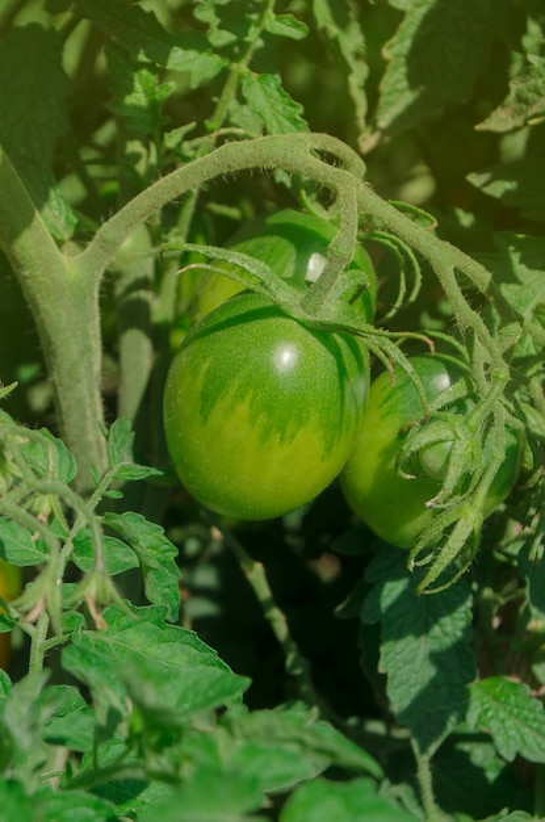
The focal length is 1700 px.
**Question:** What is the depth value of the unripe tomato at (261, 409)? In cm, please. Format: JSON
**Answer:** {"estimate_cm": 44.7}

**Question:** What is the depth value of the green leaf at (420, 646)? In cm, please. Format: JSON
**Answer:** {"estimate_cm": 49.7}

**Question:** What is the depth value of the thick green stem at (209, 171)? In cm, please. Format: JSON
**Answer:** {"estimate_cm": 45.9}

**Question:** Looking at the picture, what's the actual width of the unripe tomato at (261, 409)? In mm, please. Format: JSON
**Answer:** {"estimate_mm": 52}

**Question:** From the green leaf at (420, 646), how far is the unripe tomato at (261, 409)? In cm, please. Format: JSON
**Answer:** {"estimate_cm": 9.7}

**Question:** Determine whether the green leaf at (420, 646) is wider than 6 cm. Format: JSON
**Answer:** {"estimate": false}

